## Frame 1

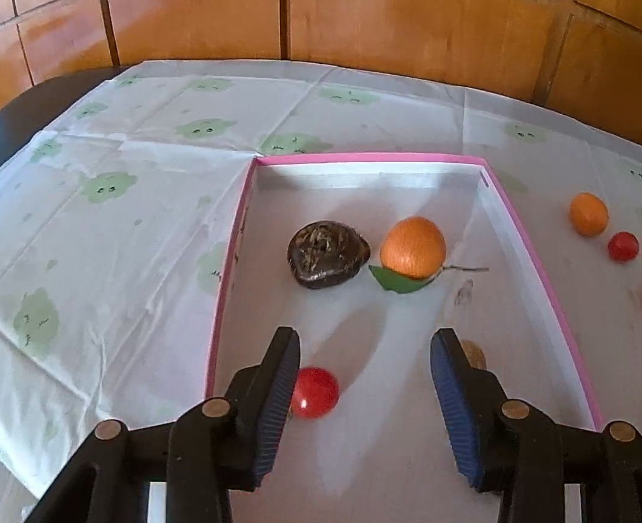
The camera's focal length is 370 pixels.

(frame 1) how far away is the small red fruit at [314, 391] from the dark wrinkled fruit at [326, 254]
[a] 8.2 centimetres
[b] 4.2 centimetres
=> a
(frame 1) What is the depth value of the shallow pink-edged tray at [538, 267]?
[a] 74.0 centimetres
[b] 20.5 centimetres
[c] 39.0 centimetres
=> b
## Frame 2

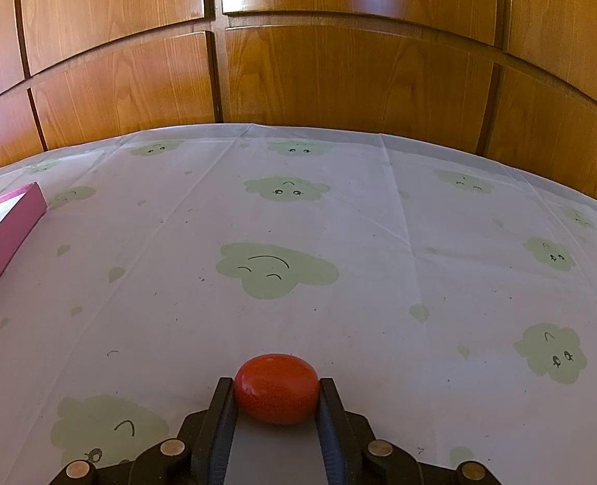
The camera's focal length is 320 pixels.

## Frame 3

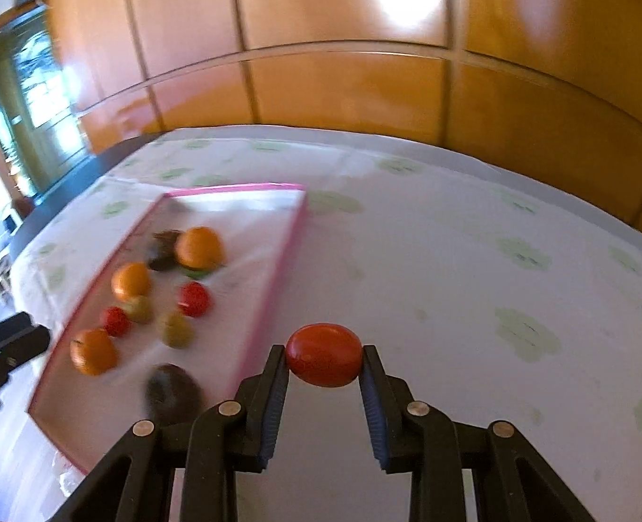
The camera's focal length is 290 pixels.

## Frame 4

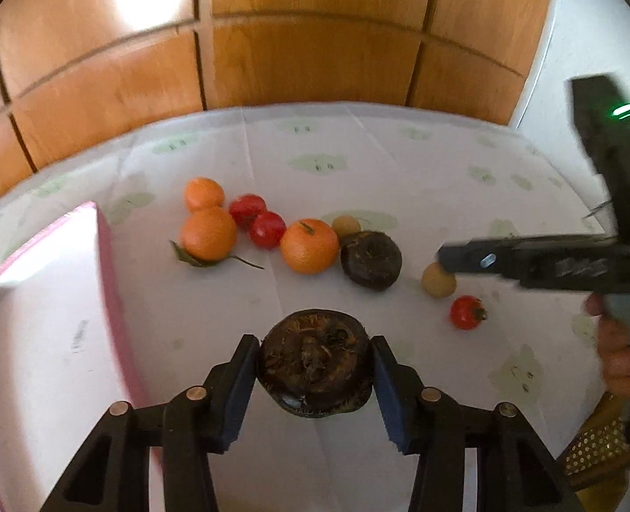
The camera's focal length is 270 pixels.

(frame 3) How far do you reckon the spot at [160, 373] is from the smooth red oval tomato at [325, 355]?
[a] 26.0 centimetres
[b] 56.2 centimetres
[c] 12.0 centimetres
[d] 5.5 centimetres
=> c
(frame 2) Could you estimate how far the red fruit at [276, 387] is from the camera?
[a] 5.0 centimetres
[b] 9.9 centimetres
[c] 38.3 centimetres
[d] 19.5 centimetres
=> b
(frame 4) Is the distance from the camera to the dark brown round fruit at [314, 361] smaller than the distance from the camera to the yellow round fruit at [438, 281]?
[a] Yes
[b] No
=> a
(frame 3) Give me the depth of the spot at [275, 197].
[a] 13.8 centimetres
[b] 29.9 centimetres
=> b
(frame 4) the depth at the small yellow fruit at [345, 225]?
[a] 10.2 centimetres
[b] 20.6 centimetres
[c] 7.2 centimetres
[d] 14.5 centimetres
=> b
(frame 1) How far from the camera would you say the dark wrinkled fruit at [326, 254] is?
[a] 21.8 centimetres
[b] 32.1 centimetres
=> a
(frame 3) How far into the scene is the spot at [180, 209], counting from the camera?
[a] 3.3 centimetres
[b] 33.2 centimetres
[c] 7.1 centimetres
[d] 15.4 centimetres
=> b
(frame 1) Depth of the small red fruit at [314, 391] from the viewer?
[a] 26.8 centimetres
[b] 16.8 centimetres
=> b
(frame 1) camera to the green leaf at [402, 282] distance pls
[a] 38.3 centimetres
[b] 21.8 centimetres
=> b
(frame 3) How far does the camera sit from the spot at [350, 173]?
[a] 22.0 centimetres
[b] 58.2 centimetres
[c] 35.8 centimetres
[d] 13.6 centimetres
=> c
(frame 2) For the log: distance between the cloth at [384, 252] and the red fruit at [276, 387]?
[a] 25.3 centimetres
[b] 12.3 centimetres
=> b
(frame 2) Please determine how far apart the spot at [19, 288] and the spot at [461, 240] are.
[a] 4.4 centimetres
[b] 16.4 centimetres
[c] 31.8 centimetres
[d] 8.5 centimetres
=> c
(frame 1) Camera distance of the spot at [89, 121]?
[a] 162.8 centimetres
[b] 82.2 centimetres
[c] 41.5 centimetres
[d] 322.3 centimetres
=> c
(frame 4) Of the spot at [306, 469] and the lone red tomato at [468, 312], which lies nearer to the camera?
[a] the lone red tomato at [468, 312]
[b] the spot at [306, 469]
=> b
